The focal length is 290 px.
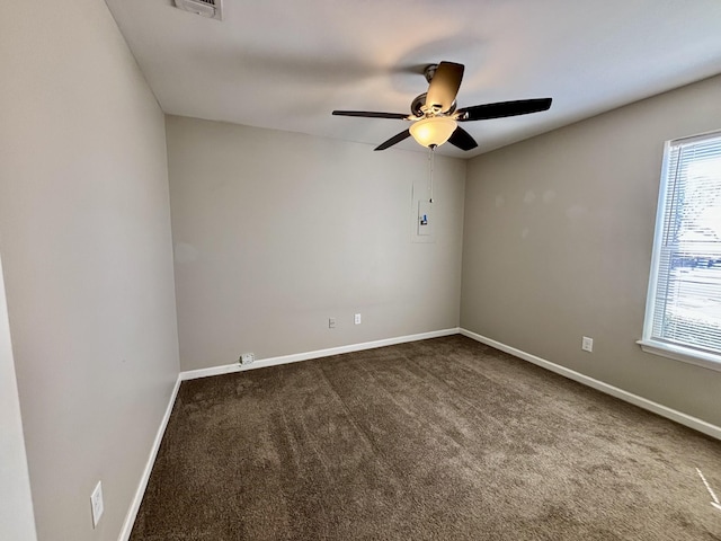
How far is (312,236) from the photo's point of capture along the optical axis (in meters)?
3.24

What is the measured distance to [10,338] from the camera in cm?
69

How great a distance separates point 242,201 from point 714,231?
3.79 m

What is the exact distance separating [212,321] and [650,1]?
12.1ft

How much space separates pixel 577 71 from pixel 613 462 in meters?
2.54

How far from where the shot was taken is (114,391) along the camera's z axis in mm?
1293

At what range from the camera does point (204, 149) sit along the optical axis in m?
2.73

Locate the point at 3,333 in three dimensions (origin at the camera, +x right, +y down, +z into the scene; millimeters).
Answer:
(-803, 141, 657)

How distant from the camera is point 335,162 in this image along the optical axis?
3.27 metres

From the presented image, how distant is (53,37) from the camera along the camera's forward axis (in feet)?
3.09

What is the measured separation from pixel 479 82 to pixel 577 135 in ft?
4.53

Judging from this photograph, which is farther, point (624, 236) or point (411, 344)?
point (411, 344)

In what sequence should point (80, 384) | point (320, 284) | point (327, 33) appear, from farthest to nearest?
1. point (320, 284)
2. point (327, 33)
3. point (80, 384)

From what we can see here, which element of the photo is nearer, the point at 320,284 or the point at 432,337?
the point at 320,284

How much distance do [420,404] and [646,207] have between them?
2.45 meters

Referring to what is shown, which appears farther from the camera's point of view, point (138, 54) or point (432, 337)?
point (432, 337)

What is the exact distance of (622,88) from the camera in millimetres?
2164

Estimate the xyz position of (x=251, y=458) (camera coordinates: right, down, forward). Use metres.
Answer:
(-0.69, 1.19, 1.85)

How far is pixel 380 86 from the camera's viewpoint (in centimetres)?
216

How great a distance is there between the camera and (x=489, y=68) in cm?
194

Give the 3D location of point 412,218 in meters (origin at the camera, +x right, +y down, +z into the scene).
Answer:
(0.68, -0.68, 3.80)

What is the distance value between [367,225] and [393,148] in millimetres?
1010

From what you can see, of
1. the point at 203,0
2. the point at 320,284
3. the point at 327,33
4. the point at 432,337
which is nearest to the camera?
the point at 203,0
